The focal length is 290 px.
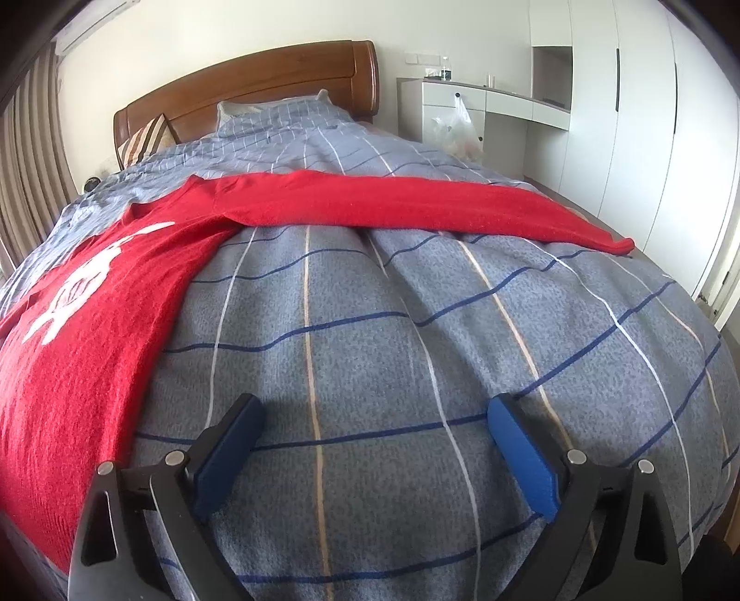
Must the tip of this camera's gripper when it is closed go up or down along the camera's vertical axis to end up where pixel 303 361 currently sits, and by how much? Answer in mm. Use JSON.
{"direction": "up", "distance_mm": 20}

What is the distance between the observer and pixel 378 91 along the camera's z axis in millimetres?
1324

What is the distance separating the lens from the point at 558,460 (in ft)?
0.186

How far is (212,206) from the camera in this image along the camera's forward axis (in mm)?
248

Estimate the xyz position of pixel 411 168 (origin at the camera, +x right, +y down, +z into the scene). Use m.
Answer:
(0.039, -0.152, 0.260)

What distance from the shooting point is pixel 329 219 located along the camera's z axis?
19.0 cm

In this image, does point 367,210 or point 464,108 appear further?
point 464,108

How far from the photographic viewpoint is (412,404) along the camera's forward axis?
3.60 inches

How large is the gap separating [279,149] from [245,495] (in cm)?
65.7

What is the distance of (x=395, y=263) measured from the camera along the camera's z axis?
0.154m

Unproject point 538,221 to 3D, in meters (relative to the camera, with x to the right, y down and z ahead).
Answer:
(0.115, -0.067, 0.166)

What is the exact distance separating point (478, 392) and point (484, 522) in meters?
0.046

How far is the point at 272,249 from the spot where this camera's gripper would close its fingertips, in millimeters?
113

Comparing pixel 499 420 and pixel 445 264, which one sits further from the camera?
pixel 445 264

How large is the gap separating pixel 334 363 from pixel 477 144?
1.702 meters

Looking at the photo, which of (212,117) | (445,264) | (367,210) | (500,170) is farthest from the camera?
(500,170)

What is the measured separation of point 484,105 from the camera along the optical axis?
120.0 centimetres

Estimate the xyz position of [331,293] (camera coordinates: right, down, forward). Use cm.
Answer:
(-2.0, -1.1, 13.1)

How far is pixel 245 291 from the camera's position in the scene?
137 mm

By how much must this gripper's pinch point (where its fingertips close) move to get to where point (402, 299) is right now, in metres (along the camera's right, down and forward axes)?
(0.012, -0.045, 0.001)

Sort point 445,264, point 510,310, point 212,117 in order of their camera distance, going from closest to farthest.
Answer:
1. point 510,310
2. point 445,264
3. point 212,117

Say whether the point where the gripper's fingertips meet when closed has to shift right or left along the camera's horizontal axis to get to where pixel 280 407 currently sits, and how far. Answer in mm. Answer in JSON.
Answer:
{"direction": "left", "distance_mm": 33}

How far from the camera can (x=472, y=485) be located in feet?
0.236

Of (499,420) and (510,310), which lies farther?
(510,310)

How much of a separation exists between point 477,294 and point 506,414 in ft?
0.205

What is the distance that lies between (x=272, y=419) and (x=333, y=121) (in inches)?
44.03

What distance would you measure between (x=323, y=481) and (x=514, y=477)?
0.060 meters
